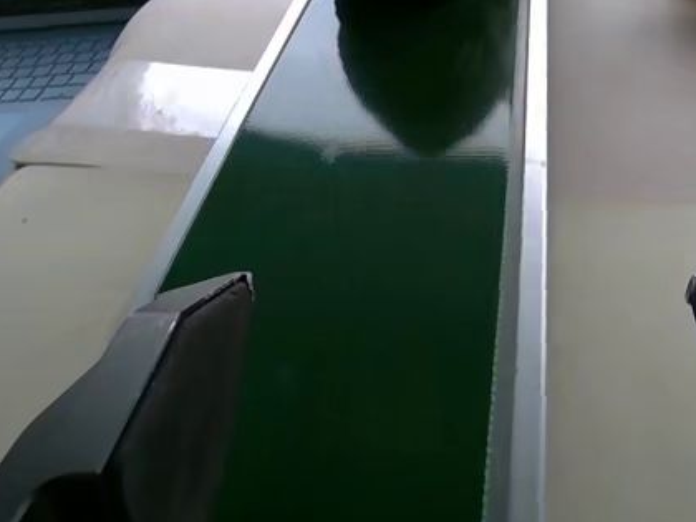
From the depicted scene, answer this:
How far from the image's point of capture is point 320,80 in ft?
0.728

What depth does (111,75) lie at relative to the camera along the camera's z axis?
373mm

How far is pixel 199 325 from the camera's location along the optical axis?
8.1cm

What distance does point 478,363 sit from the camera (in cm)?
12.7

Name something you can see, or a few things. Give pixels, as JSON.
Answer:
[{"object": "green conveyor belt", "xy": [370, 279]}]

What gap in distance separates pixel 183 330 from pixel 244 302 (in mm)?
24

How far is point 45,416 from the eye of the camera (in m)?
0.066

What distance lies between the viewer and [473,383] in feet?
0.409

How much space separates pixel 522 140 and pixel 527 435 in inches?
3.44

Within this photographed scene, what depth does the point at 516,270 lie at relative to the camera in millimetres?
140

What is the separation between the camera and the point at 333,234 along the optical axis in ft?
0.523

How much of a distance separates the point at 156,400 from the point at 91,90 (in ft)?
1.094

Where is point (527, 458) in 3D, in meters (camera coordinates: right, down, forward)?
(0.032, 0.035, 0.113)

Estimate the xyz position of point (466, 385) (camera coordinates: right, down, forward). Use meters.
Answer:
(0.023, 0.024, 0.125)
